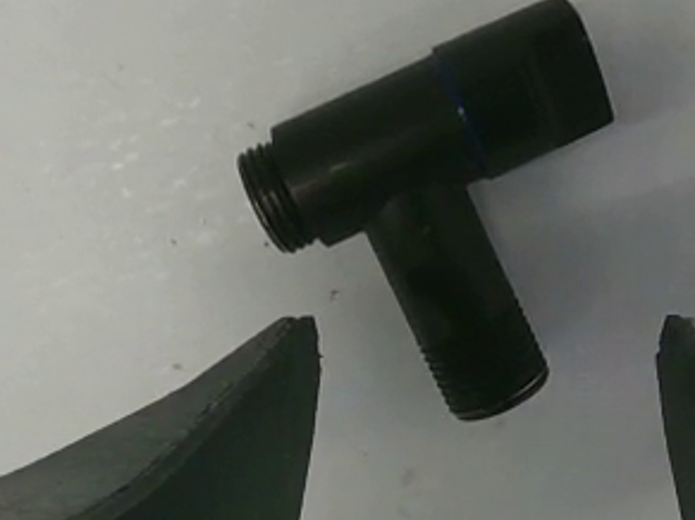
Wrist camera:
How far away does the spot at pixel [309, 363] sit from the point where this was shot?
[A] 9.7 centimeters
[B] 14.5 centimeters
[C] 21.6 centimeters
[B]

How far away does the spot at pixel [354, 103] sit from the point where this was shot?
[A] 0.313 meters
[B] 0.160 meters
[B]

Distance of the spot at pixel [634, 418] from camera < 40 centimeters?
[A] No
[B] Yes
[B]

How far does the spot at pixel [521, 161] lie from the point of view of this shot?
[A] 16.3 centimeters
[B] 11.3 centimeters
[A]

